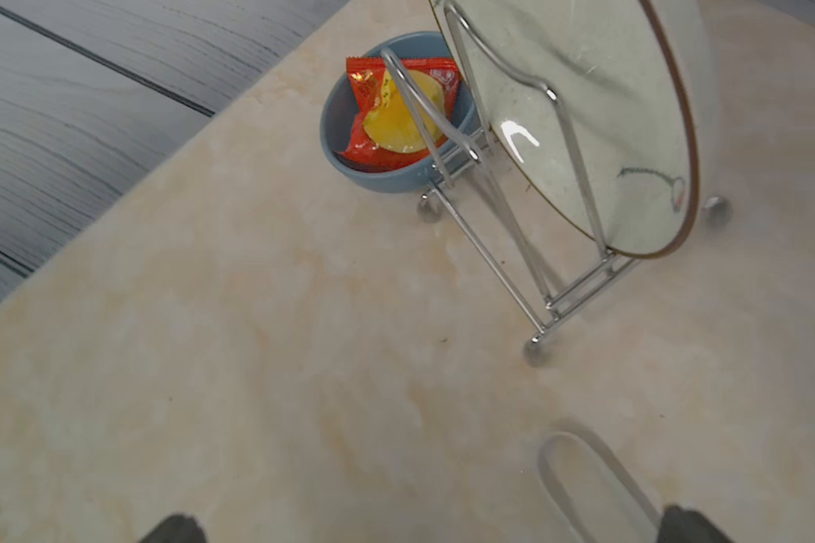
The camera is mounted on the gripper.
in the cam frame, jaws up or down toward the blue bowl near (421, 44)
up

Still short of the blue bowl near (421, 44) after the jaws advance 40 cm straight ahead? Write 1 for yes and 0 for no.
0

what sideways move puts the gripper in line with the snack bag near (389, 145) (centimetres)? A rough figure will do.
3 cm to the left

